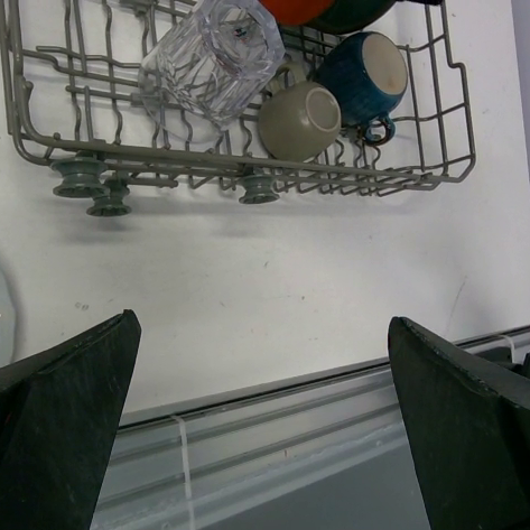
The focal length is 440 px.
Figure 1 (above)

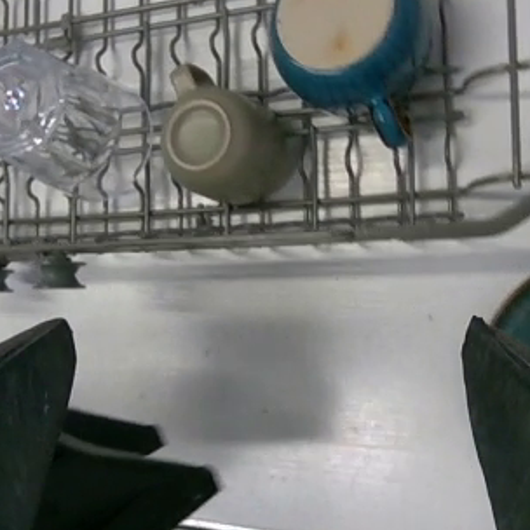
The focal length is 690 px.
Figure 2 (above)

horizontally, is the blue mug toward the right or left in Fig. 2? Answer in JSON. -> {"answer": "right"}
